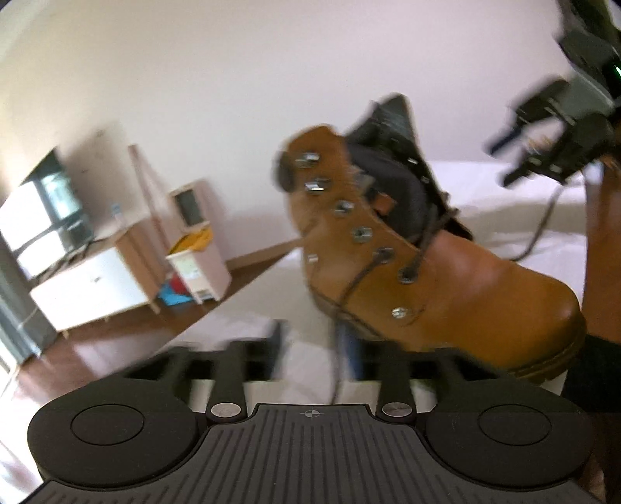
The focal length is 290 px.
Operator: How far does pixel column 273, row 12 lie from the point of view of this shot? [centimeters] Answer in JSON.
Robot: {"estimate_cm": 123.4}
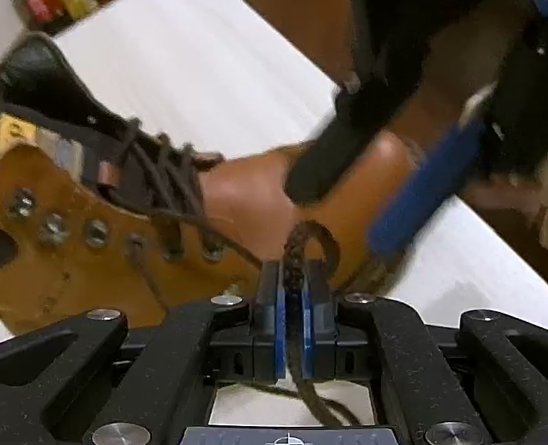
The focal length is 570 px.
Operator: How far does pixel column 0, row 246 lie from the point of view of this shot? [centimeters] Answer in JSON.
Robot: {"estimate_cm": 24.7}
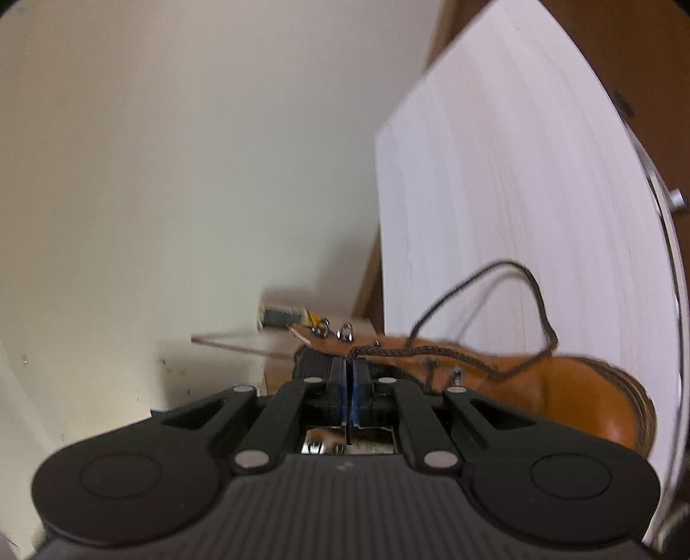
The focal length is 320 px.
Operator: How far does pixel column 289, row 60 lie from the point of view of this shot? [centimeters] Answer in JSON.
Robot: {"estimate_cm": 124.7}
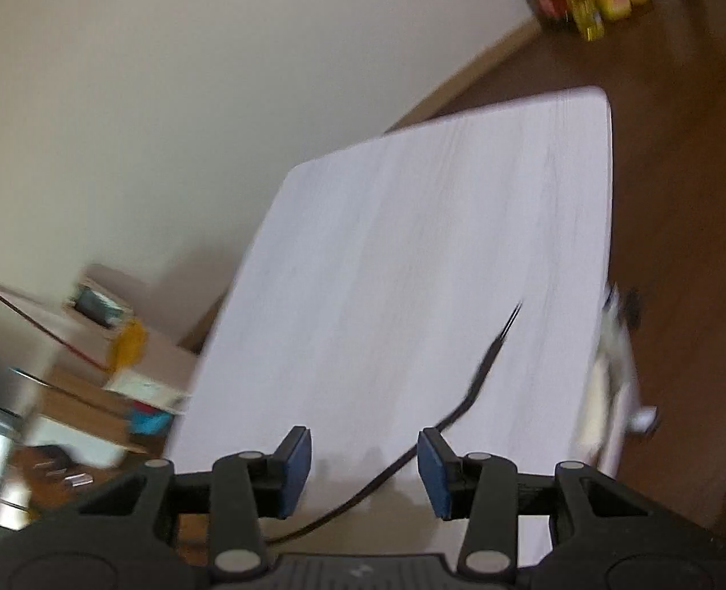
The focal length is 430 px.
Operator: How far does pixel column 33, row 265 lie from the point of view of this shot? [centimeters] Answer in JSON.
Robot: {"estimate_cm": 145.0}
